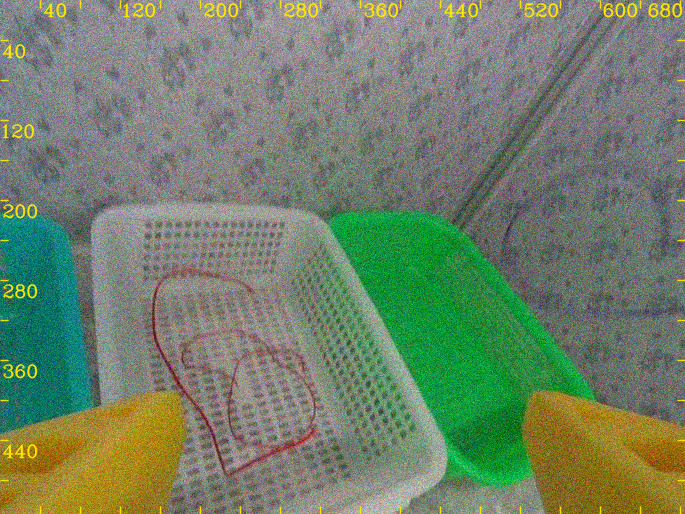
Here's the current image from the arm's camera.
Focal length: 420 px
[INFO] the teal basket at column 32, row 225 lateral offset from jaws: Left by 11.3 inches.
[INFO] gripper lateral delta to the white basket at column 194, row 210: Left by 6.9 inches.
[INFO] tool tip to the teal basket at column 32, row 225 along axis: 10.9 inches.
